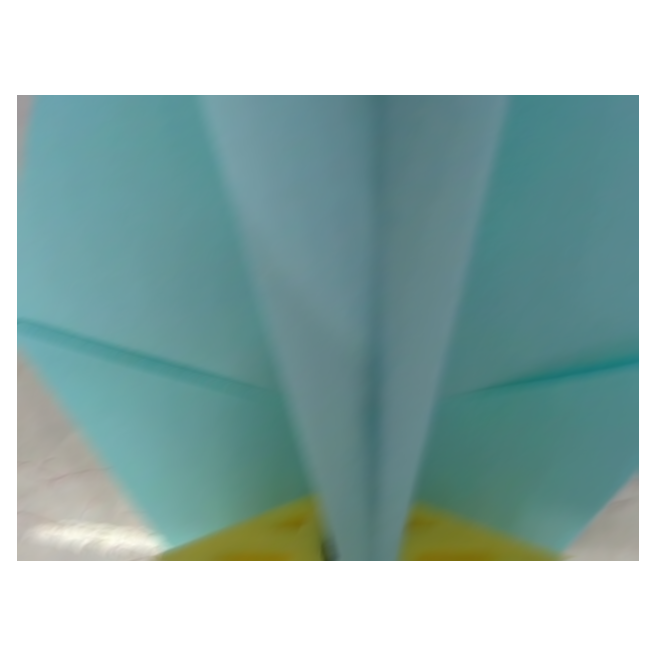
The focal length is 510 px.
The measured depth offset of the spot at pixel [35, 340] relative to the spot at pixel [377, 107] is 21 millimetres.
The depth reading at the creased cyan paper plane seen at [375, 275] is 72 millimetres.
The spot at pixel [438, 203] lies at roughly 67 millimetres from the camera.
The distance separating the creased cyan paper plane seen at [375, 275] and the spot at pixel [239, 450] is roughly 40 millimetres.
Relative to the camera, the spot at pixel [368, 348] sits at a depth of 76 millimetres.
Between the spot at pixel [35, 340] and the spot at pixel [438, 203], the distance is 68 millimetres.
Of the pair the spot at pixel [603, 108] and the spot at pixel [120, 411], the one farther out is the spot at pixel [120, 411].
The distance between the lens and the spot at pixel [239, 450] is 89 millimetres.
